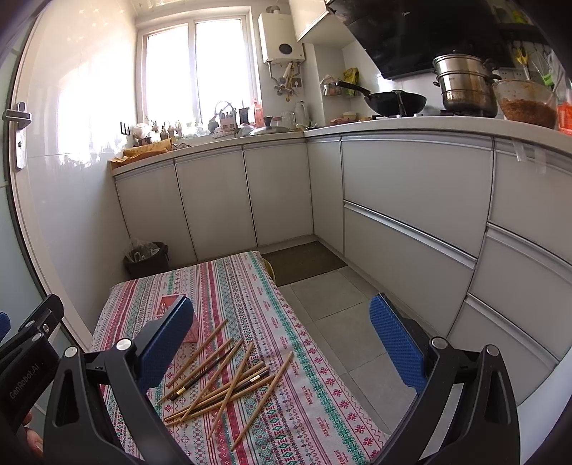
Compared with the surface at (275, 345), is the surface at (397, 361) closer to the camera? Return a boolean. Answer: true
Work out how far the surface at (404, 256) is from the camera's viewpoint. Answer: 29 inches
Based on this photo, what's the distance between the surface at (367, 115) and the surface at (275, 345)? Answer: 63 inches
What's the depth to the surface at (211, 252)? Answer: 53 inches
